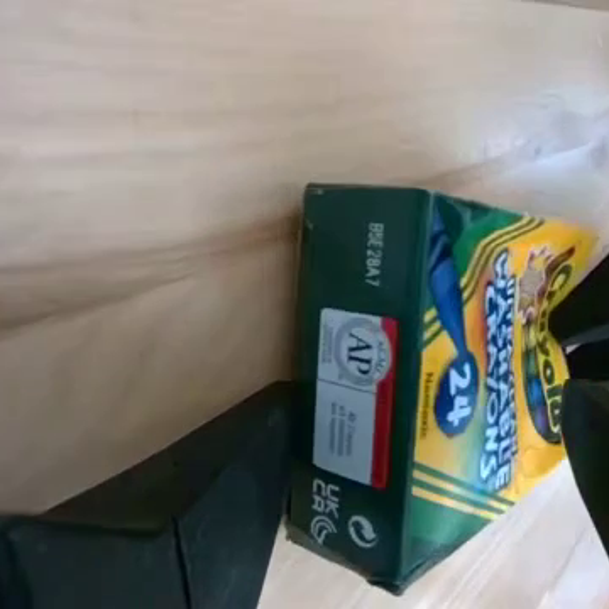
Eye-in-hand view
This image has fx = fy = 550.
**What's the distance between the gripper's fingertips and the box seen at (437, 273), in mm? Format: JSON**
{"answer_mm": 28}

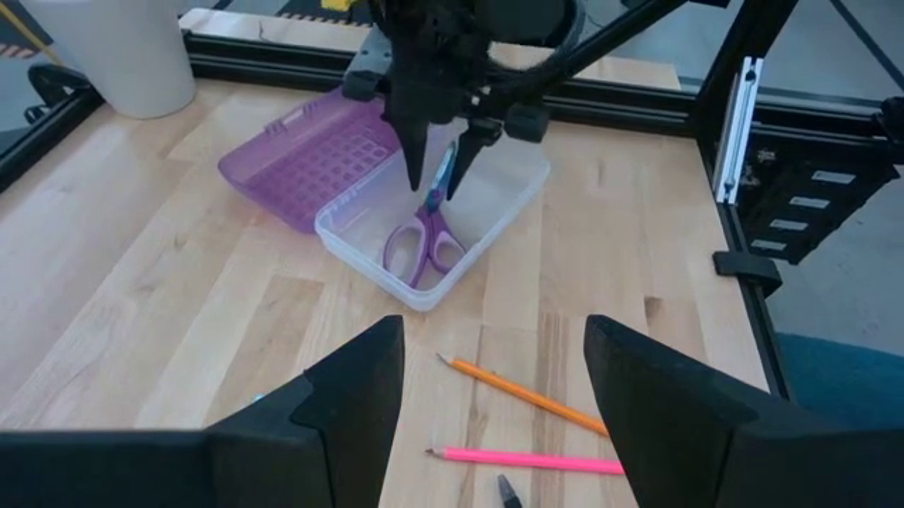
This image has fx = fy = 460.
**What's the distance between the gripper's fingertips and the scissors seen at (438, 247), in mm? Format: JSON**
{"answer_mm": 316}

